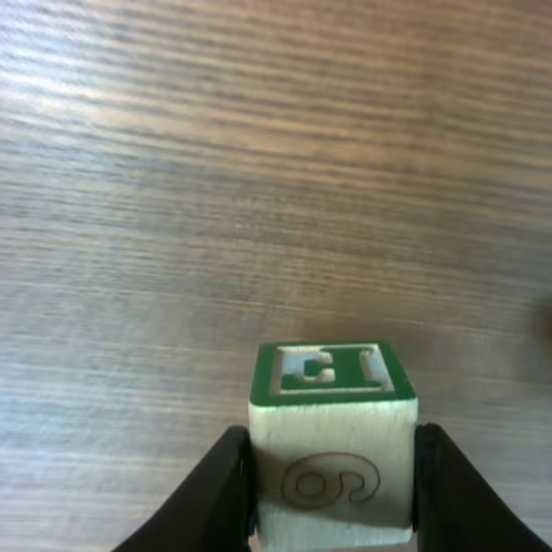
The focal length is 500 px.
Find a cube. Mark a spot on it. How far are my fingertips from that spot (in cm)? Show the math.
Where the fingertips would meet: pixel (331, 453), depth ≈ 9.5 cm
Cube: pixel (331, 397), depth ≈ 8.8 cm
Ahead = object depth − fingertip depth = 8.8 − 9.5 = -0.7 cm
Right of the fingertips ≈ 0.0 cm
Down from the fingertips ≈ -1.2 cm
Straight-line distance = √(ahead² + right² + down²) = √((-0.7)² + 0.0² + (-1.2)²) = 1.4 cm
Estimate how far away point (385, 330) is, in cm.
13.8
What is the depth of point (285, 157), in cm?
12.5
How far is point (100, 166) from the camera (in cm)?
12.2
